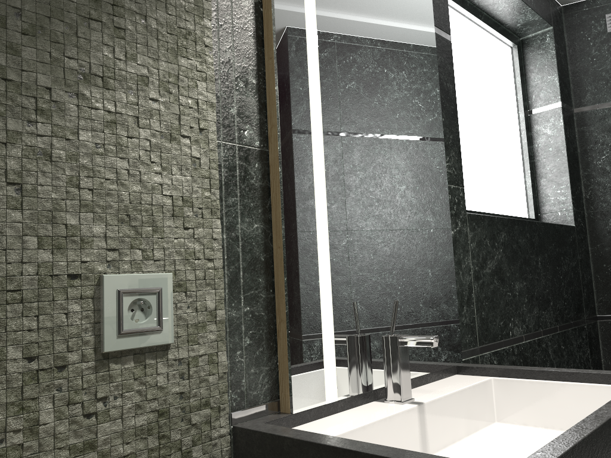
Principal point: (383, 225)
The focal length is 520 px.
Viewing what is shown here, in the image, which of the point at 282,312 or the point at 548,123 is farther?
the point at 548,123

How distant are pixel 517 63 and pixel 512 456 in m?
2.21

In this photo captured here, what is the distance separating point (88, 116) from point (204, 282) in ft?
1.18

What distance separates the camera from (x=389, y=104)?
1.49 m

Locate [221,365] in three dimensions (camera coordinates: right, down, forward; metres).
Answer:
(-0.32, 0.28, 1.03)

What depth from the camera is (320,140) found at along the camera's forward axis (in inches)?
49.5

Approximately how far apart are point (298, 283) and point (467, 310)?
79 centimetres

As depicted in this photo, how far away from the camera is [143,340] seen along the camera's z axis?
0.91 m

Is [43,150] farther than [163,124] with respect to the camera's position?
No

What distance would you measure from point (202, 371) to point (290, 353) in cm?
19

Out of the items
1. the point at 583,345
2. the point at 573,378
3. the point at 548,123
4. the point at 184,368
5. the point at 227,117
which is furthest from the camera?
the point at 548,123

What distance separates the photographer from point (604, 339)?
2708mm

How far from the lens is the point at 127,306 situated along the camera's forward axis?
0.89m

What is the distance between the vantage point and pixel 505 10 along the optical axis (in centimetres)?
257

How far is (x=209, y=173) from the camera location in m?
1.06

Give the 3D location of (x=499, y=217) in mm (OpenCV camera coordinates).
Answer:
(448, -28, 2023)

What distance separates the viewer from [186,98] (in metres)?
1.05

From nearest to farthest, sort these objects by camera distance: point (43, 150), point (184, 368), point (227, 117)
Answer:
point (43, 150) < point (184, 368) < point (227, 117)

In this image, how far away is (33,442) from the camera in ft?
2.56

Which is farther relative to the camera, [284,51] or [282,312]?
[284,51]

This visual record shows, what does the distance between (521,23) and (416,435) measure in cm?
225

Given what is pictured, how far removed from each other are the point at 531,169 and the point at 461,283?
4.10ft

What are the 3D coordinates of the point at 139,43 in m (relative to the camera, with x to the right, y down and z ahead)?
(-0.46, -0.34, 0.98)
